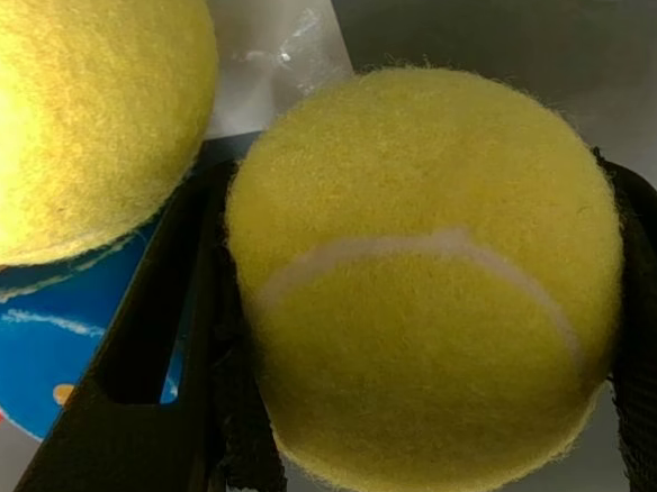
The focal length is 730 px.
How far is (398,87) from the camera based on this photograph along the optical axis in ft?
0.349

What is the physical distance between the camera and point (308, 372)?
99 mm

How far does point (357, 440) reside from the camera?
0.101 meters

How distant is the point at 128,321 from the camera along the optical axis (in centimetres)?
9.8

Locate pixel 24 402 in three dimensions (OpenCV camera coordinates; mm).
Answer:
(-58, 30, 142)

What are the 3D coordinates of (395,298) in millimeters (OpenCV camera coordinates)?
(9, 7, 94)

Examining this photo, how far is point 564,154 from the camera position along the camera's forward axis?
0.102 metres

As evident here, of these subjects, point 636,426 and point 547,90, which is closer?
point 636,426

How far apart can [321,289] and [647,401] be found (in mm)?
46

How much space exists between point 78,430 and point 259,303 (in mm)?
29

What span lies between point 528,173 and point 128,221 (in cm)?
6.2

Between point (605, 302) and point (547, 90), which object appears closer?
point (605, 302)

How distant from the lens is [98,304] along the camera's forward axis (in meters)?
0.126

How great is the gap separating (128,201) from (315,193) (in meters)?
0.031

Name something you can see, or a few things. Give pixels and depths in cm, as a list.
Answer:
- tennis ball (423, 283): 9.3 cm
- blue die (60, 339): 12.9 cm

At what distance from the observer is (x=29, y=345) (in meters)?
0.132

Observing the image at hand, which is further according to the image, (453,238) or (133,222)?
(133,222)

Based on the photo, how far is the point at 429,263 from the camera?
0.093 m
